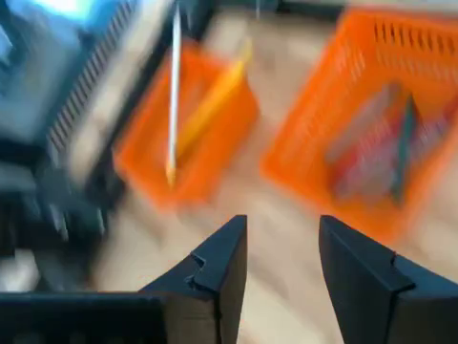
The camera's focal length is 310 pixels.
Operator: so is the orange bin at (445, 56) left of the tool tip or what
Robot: Nope
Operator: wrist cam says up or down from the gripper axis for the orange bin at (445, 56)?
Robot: up
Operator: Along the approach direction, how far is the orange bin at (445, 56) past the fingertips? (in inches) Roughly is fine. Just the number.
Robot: 6
